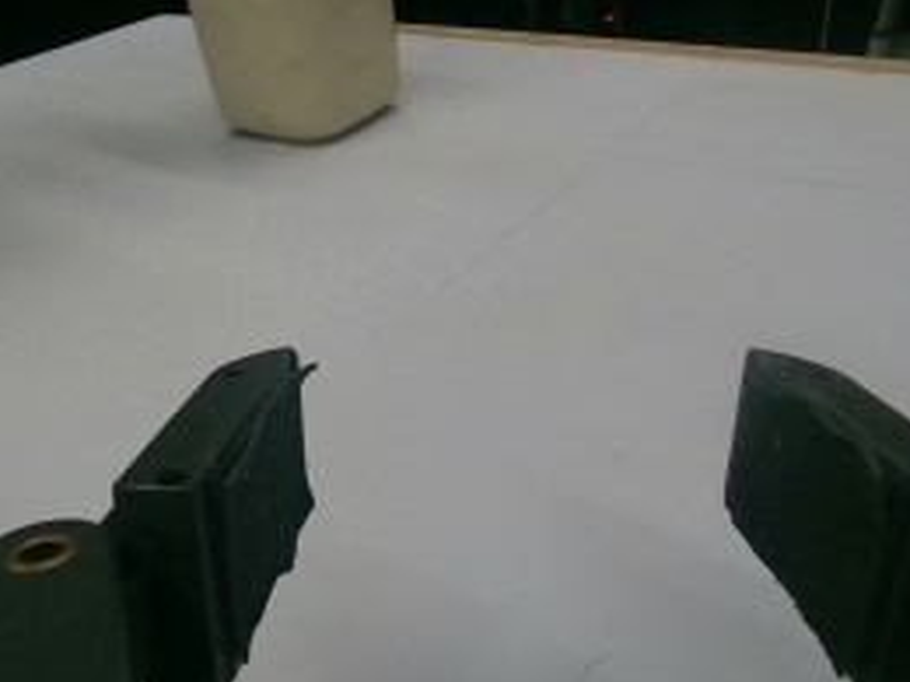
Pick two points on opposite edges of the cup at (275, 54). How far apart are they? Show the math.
Actual span ≈ 9.5 cm
Opposite edges: (204, 54), (397, 54)
Span in the image = 397 − 204 = 193 px
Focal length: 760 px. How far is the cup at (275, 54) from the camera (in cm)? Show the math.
Distance = focal length × actual span / span in the image = 760 × 9.5 / 193 = 37.4 cm
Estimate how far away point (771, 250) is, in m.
0.260
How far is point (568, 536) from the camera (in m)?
0.170
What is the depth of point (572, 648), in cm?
14.8
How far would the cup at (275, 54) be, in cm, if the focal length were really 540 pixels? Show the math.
Distance = focal length × actual span / span in the image = 540 × 9.5 / 193 = 26.6 cm
